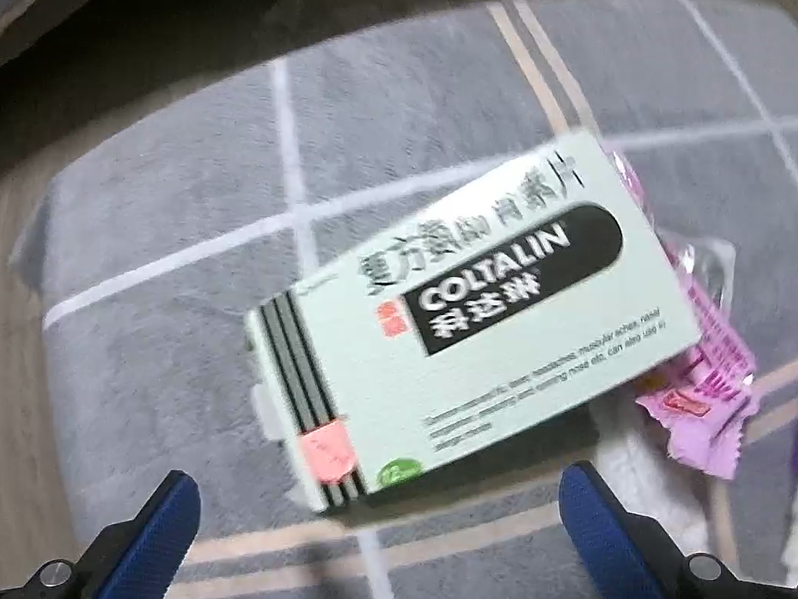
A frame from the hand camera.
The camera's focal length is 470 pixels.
How far should the jaws open to grab the pale green Coltalin medicine box?
a: 4.4 centimeters b: 2.8 centimeters c: 6.9 centimeters d: 1.8 centimeters
Answer: c
